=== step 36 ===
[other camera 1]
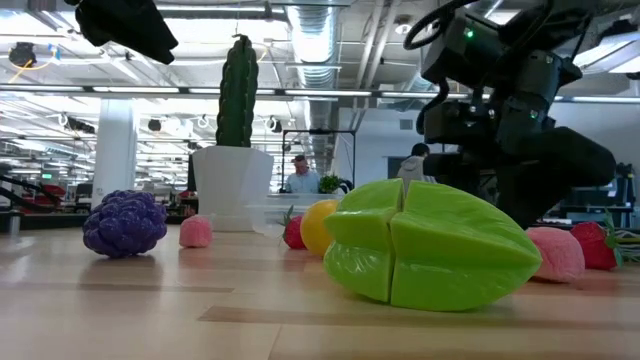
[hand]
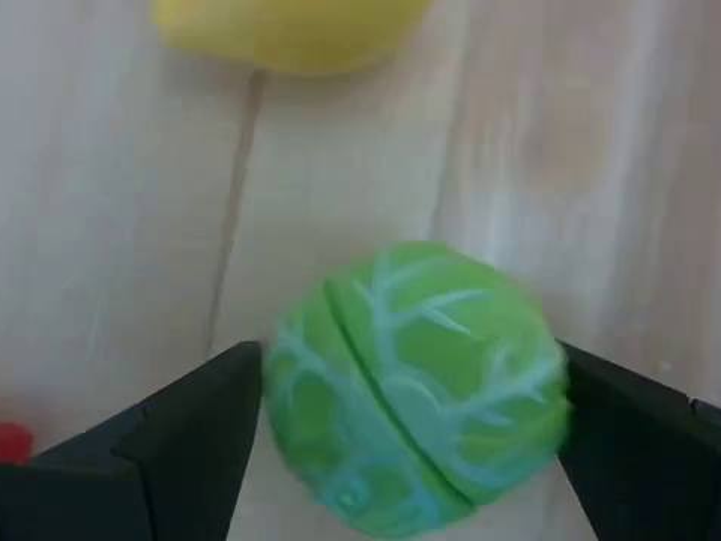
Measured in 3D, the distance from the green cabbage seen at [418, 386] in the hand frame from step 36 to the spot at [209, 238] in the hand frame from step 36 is 0.063 m.
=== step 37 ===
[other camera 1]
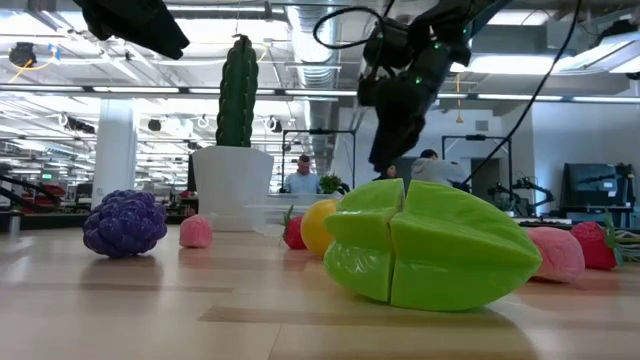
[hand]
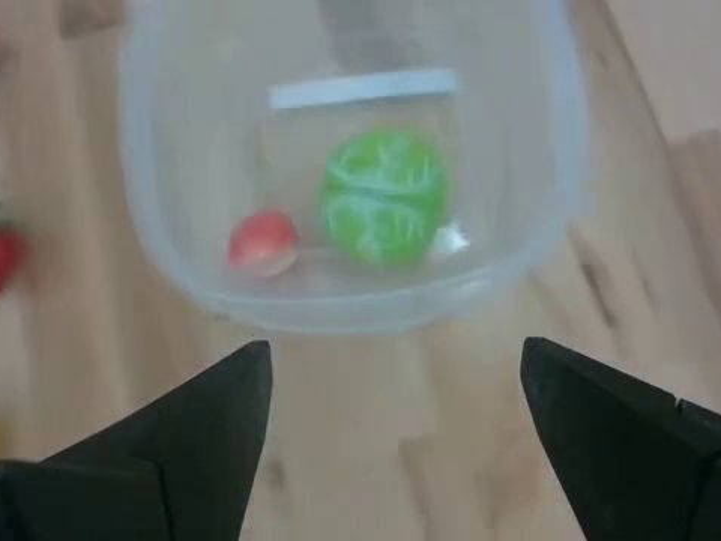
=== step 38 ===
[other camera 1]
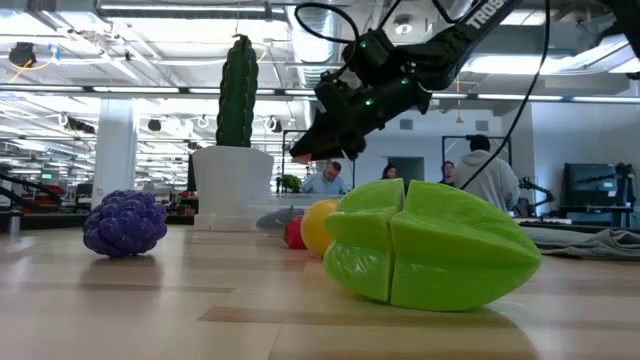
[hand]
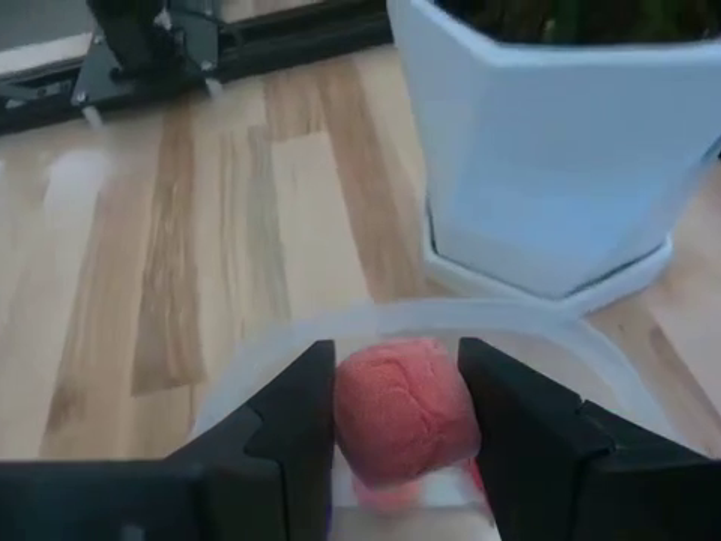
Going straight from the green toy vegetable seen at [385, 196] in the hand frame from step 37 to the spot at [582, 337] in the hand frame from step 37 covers 0.107 m.
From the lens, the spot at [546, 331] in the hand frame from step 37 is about 0.209 m away.
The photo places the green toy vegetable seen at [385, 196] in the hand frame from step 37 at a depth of 0.172 m.
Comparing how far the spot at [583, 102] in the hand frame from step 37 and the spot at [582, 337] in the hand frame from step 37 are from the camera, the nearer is the spot at [583, 102] in the hand frame from step 37.
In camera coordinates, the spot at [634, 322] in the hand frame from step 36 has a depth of 0.114 m.
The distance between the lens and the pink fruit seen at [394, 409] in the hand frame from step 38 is 0.087 m.
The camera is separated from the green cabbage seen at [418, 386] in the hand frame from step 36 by 0.072 m.
